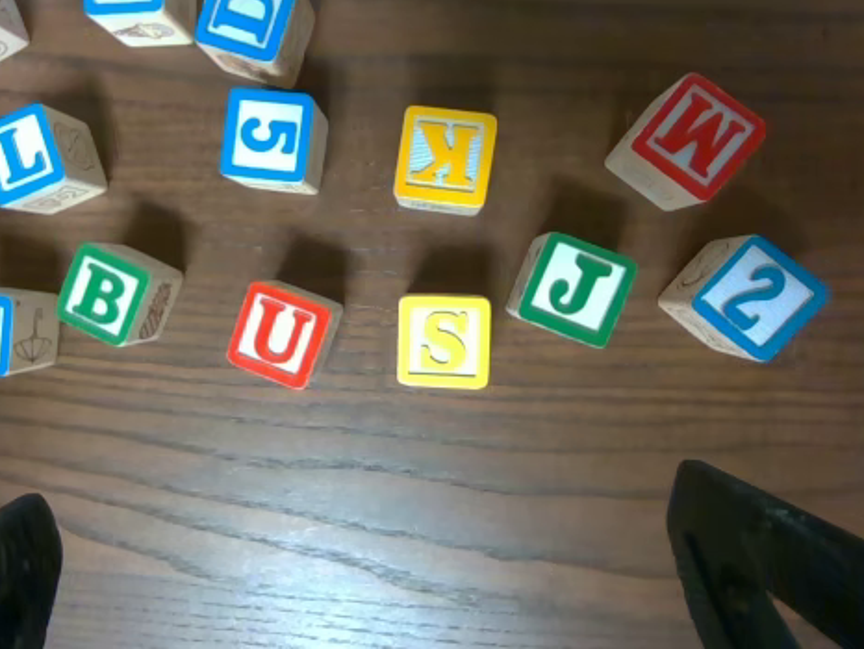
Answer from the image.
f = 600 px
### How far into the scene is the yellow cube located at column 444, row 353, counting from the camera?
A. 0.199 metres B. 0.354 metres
A. 0.199 metres

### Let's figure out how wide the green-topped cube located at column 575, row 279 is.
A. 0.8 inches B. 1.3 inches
B. 1.3 inches

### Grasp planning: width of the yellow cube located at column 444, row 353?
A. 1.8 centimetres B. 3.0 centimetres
B. 3.0 centimetres

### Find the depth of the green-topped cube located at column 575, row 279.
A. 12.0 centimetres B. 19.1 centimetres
B. 19.1 centimetres

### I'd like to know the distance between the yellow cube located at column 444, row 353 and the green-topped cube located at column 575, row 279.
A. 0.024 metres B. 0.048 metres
B. 0.048 metres

